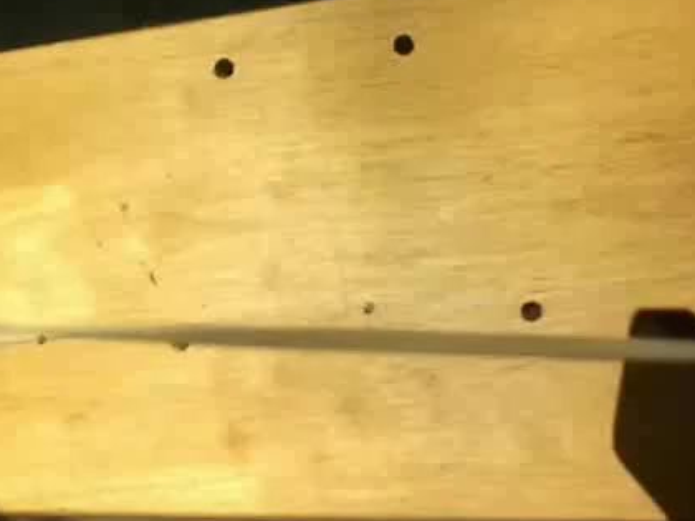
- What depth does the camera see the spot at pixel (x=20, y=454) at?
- Approximately 60.9 cm.
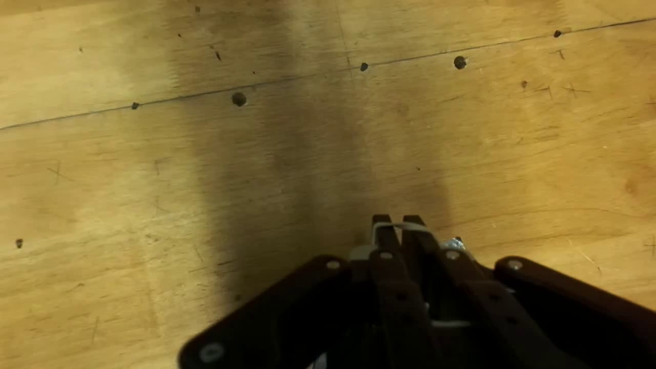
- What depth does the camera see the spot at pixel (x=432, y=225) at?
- Approximately 25.4 cm.
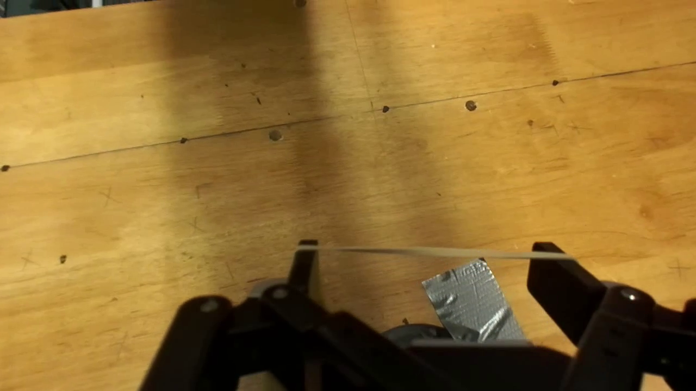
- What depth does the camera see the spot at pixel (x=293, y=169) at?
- Approximately 29.1 cm.
